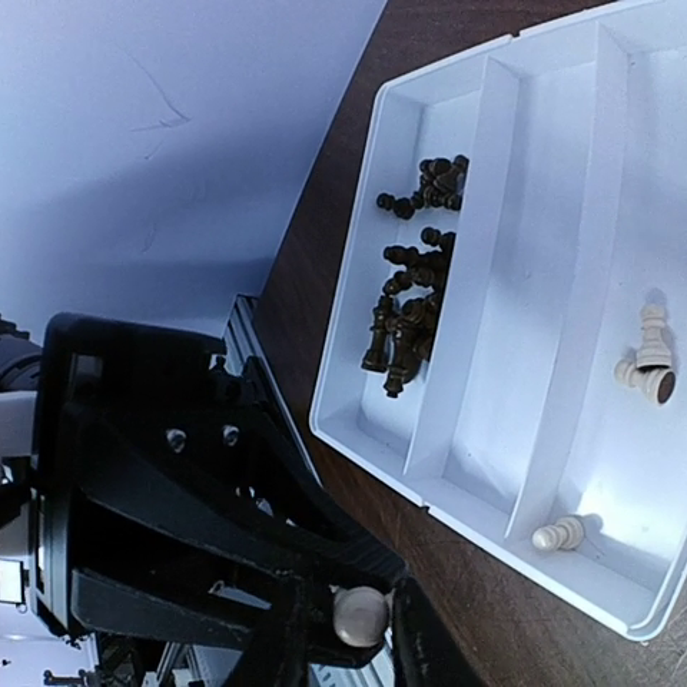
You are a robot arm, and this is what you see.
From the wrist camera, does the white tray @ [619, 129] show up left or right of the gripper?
right
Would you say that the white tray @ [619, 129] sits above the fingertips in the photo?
yes
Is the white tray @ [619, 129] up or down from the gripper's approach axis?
up
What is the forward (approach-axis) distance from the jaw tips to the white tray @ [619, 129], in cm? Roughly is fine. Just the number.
16
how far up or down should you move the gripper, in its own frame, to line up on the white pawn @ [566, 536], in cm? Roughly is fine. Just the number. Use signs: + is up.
-7
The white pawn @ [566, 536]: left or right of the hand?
right
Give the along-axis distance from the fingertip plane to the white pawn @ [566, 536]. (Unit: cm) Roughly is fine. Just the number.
8
